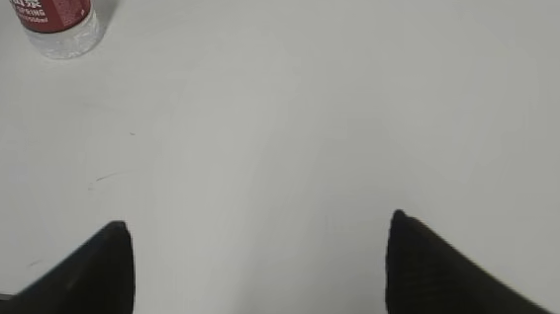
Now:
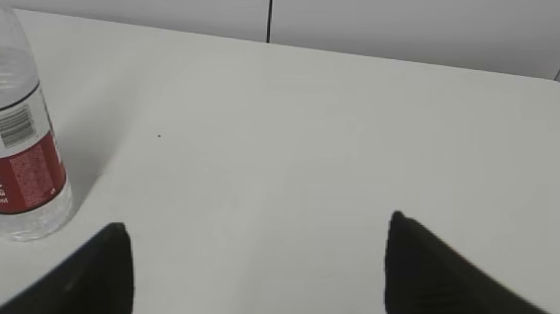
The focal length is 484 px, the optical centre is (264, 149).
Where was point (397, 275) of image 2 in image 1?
on the gripper
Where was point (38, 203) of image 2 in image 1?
[72, 23]
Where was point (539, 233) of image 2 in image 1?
[503, 29]
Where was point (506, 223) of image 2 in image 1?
[474, 23]
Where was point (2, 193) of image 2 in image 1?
[42, 12]
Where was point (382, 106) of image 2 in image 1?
out of view
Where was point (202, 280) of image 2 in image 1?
[215, 81]
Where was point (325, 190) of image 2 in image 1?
[316, 6]
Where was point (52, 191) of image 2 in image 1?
[82, 12]
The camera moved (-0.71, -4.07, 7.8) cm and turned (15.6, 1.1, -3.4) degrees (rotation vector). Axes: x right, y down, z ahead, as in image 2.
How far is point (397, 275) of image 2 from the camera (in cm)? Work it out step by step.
Match in image 1: it moves with the camera, so can't triangulate
Depth by eye ~ 11.1 cm
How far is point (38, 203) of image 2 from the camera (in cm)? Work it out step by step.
Match in image 1: (72, 23)
Lens distortion: small
Without the rotation = (72, 23) rotated by (-15.6, -1.1, 3.4) degrees = (72, 146)
Shift in y = 146 - 203 = -57 px
Pixels from centre = 146 - 149 = -3 px
Depth = (focal length * move down - pixels from centre * move ahead) / shift = (484 * (-4.07) - (-3) * 7.8) / (-57) = (-1969.88 - (-23.4)) / (-57) = -1946.48 / (-57) = 34.1 cm
